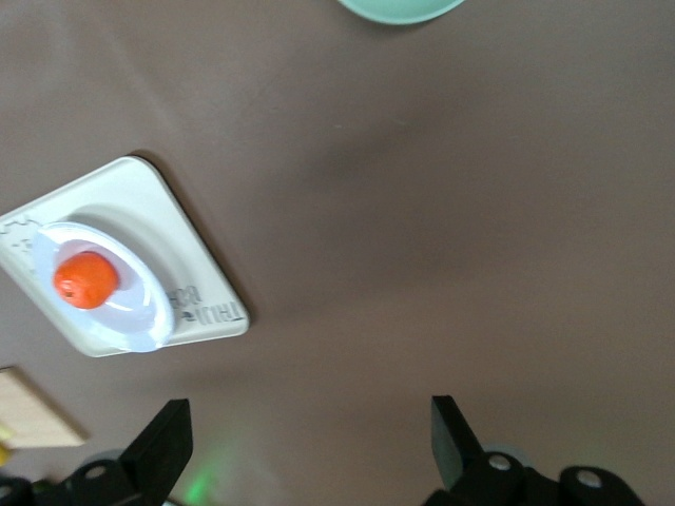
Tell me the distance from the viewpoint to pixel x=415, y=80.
0.340 meters
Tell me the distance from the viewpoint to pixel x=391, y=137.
0.370 meters
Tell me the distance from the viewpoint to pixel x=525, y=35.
0.301 meters
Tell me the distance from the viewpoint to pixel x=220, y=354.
0.617 meters
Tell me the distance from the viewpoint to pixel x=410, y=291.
0.454 meters
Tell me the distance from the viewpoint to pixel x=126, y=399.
0.780 meters
